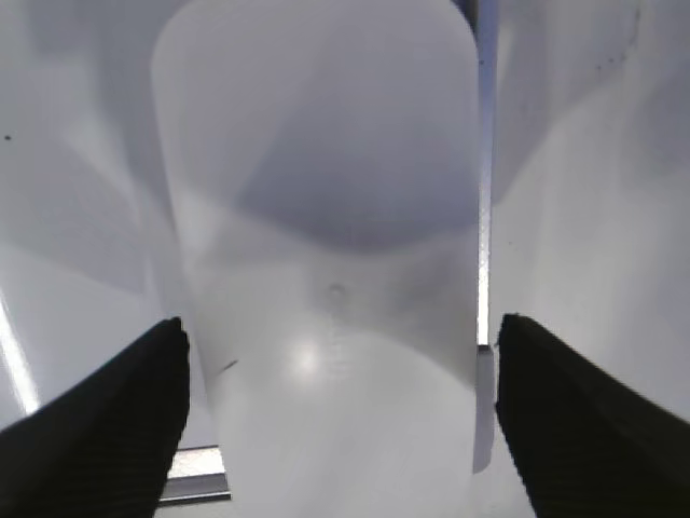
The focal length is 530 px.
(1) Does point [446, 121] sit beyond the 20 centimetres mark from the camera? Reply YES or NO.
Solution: NO
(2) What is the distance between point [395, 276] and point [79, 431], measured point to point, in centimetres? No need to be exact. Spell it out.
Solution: Six centimetres
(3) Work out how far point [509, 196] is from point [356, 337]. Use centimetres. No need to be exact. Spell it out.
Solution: Seven centimetres
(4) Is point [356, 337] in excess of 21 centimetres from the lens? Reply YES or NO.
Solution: NO
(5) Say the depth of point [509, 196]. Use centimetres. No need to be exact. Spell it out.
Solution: Fifteen centimetres
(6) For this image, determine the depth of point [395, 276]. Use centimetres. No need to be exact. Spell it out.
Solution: Eleven centimetres
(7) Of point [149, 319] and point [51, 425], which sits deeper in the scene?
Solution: Point [149, 319]
